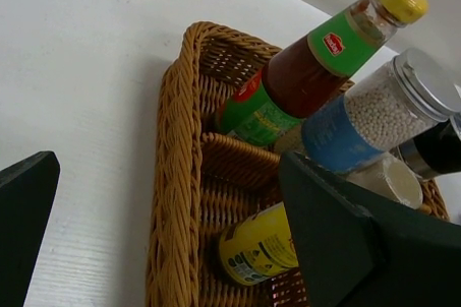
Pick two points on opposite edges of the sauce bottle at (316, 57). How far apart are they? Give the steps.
Physical size ≈ 4.2 cm
Endpoints: (300, 39), (341, 85)
Size in the image = sqrt((341 - 300)^2 + (85 - 39)^2) = 62 px
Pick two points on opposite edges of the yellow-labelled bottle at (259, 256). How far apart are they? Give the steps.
Physical size ≈ 3.9 cm
Endpoints: (244, 221), (269, 278)
Size in the image = sqrt((269 - 244)^2 + (278 - 221)^2) = 62 px
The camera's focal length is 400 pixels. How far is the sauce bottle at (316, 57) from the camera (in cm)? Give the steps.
Distance from the camera = focal length * physical size / size in the image = 400 * 4.2 / 62 = 27.1 cm
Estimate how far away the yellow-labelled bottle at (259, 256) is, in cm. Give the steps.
Distance from the camera = focal length * physical size / size in the image = 400 * 3.9 / 62 = 25.2 cm
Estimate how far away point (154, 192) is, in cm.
30.3
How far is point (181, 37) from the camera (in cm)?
42.2
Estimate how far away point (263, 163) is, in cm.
30.5
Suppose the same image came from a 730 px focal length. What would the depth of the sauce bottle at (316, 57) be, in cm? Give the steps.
Distance from the camera = focal length * physical size / size in the image = 730 * 4.2 / 62 = 49.5 cm
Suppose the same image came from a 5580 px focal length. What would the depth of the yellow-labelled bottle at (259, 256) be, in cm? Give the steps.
Distance from the camera = focal length * physical size / size in the image = 5580 * 3.9 / 62 = 351.0 cm
